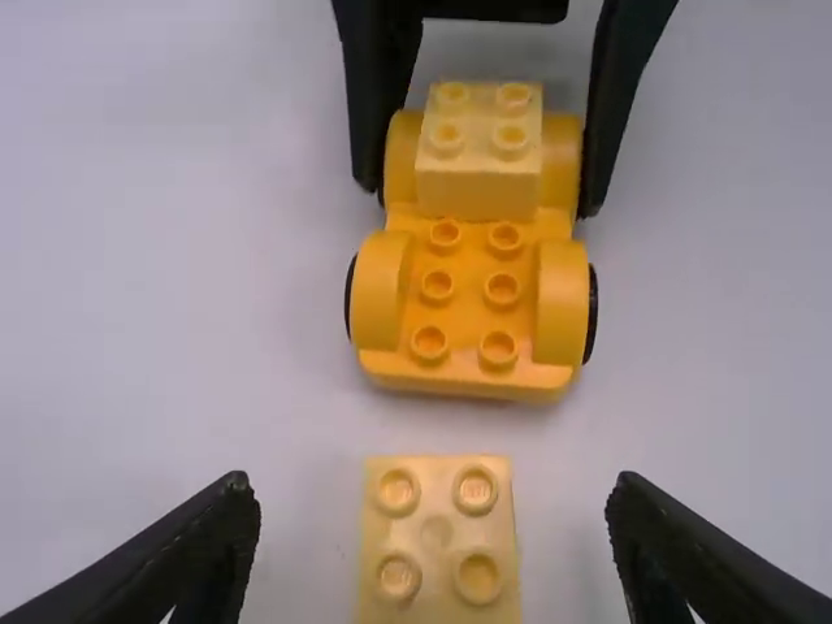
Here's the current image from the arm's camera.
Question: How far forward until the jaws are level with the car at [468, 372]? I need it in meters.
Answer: 0.032 m

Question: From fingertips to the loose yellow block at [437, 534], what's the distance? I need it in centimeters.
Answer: 1.2 cm

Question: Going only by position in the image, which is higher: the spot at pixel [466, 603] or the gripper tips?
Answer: the gripper tips

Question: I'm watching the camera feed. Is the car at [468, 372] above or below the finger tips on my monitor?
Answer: above

